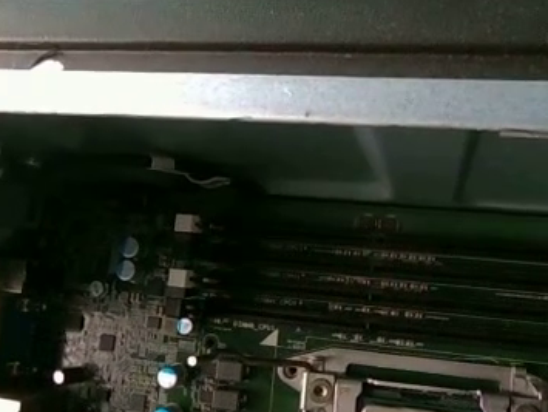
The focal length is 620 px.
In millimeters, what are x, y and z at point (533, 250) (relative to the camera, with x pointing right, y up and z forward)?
(84, -14, 194)

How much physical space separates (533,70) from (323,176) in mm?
110

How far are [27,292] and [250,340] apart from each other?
0.084m

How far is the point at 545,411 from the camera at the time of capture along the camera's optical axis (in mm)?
189

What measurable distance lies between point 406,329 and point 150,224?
98 mm

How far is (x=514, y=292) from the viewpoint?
0.196 m

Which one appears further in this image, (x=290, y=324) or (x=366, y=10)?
(x=290, y=324)

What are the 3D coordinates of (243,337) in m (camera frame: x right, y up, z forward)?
(-0.011, -0.046, 0.219)

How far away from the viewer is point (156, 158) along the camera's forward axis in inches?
7.49

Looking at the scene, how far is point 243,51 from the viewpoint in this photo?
86mm

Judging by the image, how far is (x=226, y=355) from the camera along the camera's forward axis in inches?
8.57

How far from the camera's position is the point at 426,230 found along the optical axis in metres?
0.204

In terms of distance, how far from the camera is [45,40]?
0.299 feet

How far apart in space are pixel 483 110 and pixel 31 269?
0.189 m

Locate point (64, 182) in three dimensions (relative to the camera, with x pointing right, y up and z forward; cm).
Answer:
(-7.3, 0.8, 21.8)

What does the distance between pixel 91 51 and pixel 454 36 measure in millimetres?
52

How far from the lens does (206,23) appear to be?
8.5 cm

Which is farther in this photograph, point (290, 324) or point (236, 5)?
point (290, 324)

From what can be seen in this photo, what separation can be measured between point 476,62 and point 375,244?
0.132m

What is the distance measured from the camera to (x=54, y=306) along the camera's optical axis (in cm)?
23.6
